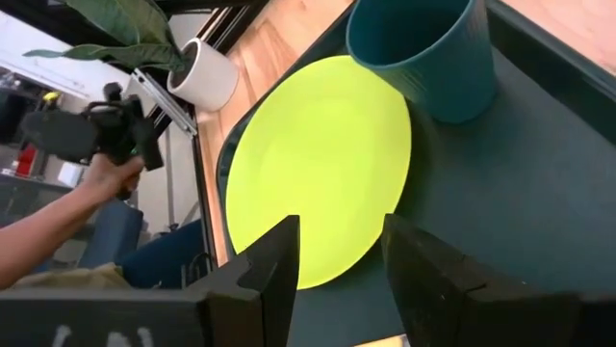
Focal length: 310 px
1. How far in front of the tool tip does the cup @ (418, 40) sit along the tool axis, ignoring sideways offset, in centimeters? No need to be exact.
Projected onto the approach axis, the distance from the fingertips to the cup @ (418, 40) comes to 17 centimeters.
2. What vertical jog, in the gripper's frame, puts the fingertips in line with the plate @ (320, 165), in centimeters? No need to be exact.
The up/down move of the end effector in its own frame that lines it up with the plate @ (320, 165) is 5 centimeters down.
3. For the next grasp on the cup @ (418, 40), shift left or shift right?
The cup @ (418, 40) is positioned to the gripper's right.
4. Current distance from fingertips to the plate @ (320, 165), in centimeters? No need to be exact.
The straight-line distance between the gripper tips and the plate @ (320, 165) is 23 centimeters.
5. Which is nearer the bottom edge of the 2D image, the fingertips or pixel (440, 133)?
The fingertips are nearer the bottom of the 2D image than pixel (440, 133).
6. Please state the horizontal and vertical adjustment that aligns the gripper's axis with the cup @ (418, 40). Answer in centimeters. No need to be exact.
To center the cup @ (418, 40) on the tool axis, the gripper moves 7 centimeters right and 7 centimeters up.
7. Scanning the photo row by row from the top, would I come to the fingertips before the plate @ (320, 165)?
No.
